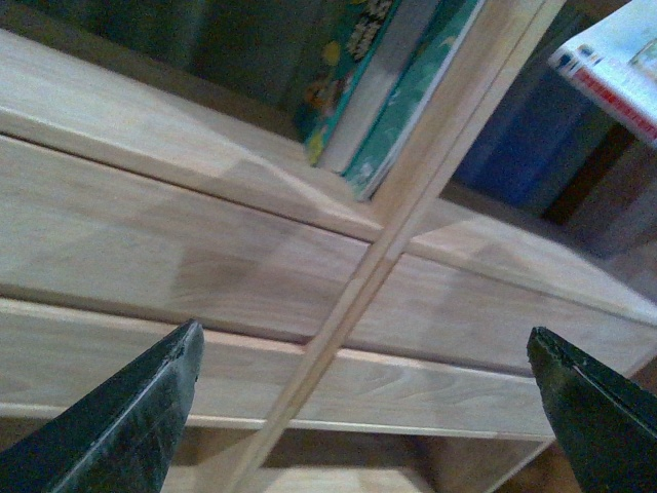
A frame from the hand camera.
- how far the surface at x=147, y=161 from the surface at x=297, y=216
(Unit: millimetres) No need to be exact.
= 129
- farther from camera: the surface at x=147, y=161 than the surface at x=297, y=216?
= No.
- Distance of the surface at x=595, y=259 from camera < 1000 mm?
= Yes.
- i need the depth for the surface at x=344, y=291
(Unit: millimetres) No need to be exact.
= 434
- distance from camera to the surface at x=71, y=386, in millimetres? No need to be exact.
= 422
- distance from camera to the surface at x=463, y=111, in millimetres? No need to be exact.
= 339
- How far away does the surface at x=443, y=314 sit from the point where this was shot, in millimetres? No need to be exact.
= 496
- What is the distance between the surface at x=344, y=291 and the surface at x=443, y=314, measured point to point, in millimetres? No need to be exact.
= 142
